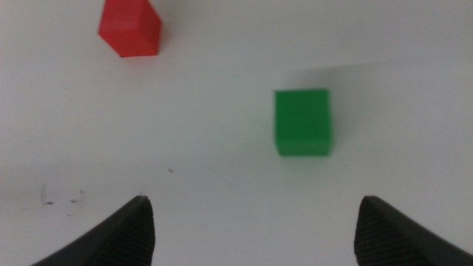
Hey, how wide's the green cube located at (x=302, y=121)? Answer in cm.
Roughly 4.9 cm

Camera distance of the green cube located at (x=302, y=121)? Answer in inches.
Roughly 11.6 in

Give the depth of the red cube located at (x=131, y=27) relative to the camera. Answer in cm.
Roughly 36.6 cm

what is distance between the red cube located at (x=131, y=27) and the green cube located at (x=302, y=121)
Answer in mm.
Roughly 214 mm

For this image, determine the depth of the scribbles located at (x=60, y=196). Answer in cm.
Roughly 37.5 cm

